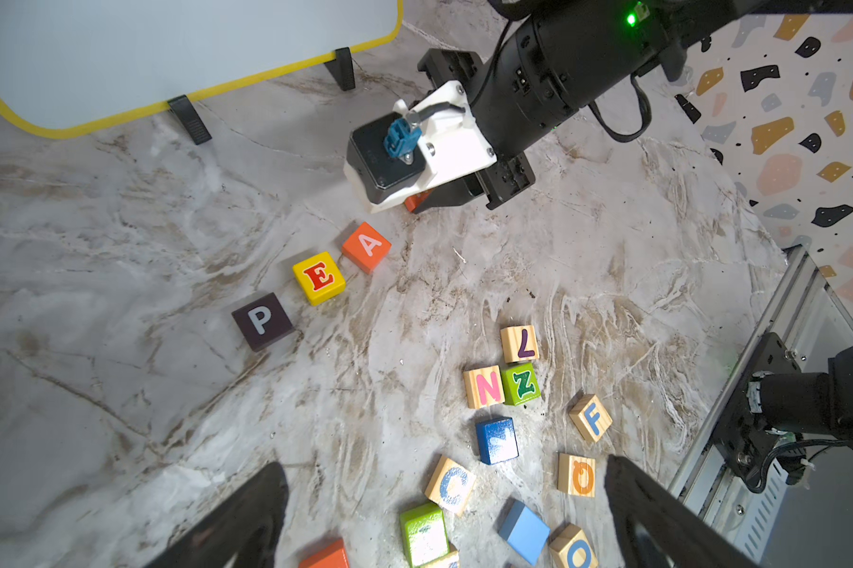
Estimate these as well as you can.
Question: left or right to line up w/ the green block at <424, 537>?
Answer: Left.

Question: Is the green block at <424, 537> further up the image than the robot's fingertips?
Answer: No.

